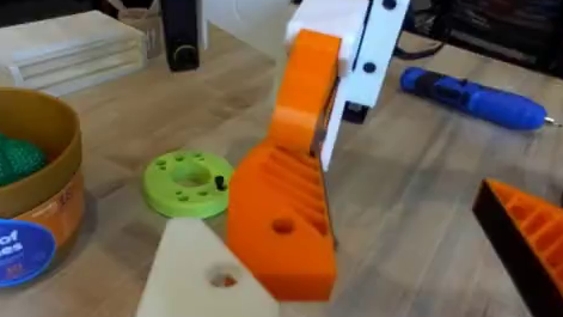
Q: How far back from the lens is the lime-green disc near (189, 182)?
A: Roughly 16.9 inches from the viewpoint.
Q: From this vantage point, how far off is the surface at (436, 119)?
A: About 24.6 inches from the camera.
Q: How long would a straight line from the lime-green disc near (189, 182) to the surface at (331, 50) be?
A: 11.2 inches or so.
